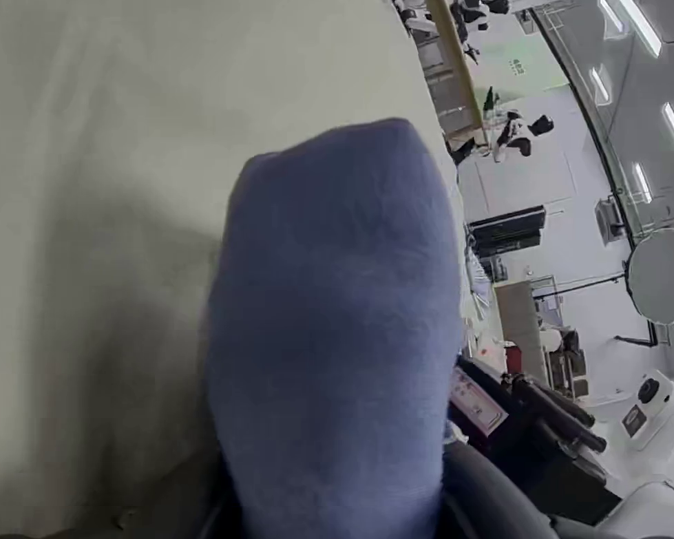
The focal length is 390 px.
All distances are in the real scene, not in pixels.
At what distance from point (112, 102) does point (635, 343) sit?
9.787 meters

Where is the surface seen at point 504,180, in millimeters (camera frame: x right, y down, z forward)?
(2179, -1130, 4714)

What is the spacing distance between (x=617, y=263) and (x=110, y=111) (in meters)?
9.461

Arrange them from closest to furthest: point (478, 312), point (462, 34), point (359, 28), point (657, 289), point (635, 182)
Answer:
point (359, 28)
point (478, 312)
point (462, 34)
point (657, 289)
point (635, 182)

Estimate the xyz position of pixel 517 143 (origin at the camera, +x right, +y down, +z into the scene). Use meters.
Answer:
(1.895, -1.294, 3.686)

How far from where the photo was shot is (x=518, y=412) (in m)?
0.190

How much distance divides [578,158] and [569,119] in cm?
99.2

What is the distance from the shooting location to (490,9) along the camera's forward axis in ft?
11.573

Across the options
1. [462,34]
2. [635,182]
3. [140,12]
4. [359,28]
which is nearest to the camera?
[140,12]

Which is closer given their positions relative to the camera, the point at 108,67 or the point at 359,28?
the point at 108,67

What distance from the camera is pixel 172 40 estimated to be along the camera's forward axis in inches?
4.49

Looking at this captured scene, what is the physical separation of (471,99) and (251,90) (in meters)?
2.080

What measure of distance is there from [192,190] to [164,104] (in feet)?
0.096

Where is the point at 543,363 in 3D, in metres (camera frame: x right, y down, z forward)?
(1.869, 0.878, 3.200)

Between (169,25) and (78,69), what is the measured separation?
0.050 meters

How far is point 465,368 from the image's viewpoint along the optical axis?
215 millimetres

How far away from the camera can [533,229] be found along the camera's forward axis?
658.2cm

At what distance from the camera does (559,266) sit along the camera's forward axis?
7.719 meters

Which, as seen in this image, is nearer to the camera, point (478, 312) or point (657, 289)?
point (478, 312)

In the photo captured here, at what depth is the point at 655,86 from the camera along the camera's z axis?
5.519 metres

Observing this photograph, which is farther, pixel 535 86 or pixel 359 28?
pixel 535 86

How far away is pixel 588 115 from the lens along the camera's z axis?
7.635 meters

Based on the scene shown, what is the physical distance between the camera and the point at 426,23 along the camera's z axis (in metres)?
3.803
